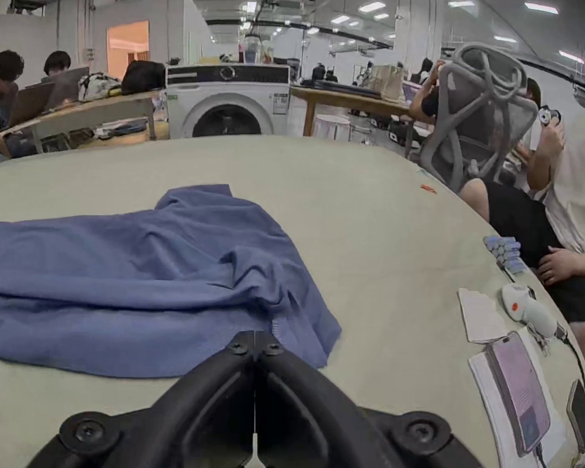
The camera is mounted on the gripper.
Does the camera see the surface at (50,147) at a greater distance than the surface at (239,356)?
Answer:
yes
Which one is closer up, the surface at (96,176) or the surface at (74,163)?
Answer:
The surface at (96,176), by the look of it.
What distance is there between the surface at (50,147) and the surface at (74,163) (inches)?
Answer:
It's about 35.3 in.
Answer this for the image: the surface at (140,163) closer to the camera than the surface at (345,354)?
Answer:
no
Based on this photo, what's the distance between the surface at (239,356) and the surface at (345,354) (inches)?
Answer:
Around 6.3 in, point to point.
